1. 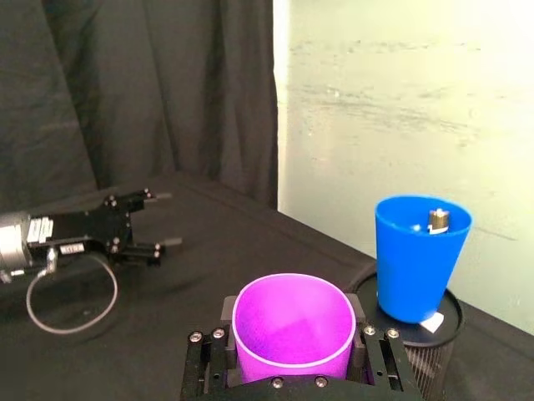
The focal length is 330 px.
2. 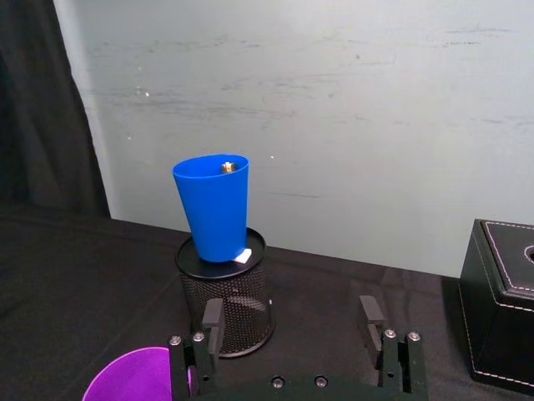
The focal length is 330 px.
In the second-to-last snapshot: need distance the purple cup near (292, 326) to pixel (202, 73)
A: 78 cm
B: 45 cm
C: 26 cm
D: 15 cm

A

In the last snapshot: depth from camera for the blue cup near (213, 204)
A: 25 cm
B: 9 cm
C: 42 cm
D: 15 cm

A

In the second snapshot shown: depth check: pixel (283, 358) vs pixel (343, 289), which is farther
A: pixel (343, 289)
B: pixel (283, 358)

A

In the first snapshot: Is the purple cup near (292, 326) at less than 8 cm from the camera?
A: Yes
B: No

B

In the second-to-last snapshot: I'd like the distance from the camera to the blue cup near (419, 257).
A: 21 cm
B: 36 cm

A

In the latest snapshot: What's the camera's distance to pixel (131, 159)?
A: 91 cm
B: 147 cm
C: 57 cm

A

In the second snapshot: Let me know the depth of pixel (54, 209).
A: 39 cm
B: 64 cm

B

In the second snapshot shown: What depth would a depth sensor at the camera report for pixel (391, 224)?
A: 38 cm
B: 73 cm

B

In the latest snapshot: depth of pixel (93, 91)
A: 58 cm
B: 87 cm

B

